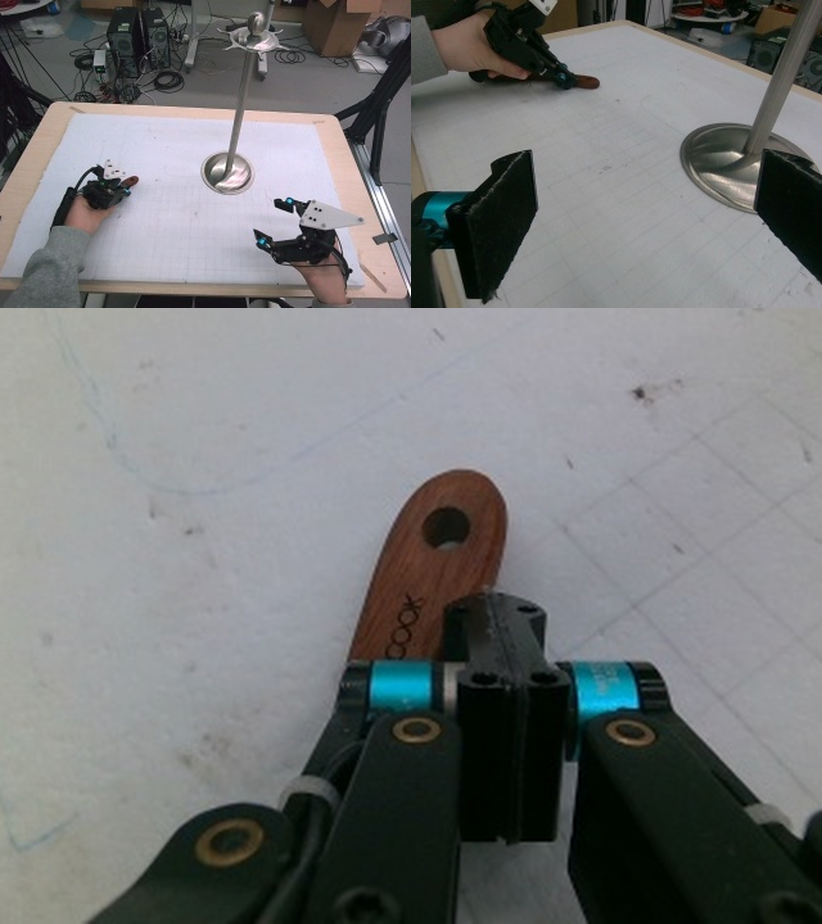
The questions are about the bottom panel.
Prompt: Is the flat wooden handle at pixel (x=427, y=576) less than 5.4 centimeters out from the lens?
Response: no

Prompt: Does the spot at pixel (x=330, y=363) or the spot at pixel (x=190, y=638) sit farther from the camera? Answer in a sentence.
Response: Of the spot at pixel (x=330, y=363) and the spot at pixel (x=190, y=638), the one farther from the camera is the spot at pixel (x=330, y=363).

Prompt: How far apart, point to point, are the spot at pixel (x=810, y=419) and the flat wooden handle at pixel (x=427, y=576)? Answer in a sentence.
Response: The distance of the spot at pixel (x=810, y=419) from the flat wooden handle at pixel (x=427, y=576) is about 10.0 centimeters.

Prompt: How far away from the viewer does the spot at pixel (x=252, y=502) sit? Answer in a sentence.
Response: As far as I can tell, the spot at pixel (x=252, y=502) is 14.1 centimeters from the camera.

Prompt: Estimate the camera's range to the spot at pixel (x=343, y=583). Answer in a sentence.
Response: Along the camera's viewing axis, the spot at pixel (x=343, y=583) is 12.7 centimeters out.

